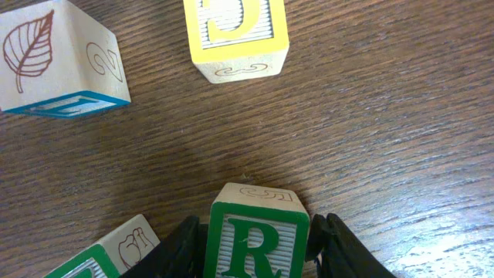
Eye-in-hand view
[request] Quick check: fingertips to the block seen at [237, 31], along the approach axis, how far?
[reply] approximately 0.6 in
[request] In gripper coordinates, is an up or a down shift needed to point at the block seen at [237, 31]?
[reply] up
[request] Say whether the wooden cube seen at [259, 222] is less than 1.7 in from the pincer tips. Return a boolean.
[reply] true
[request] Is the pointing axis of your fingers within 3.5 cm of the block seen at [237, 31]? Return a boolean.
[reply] false
